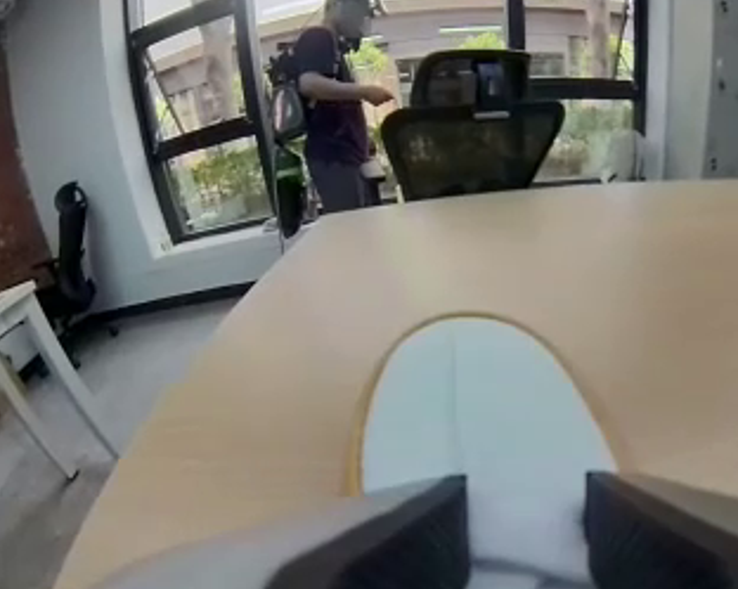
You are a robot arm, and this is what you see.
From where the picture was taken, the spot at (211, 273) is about 242.1 cm away.
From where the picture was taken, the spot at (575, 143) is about 197.5 cm away.
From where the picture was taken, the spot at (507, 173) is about 97.5 cm away.
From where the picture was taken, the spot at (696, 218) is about 29.8 cm away.
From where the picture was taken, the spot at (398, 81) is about 203.7 cm away.
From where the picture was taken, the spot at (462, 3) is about 174.8 cm away.
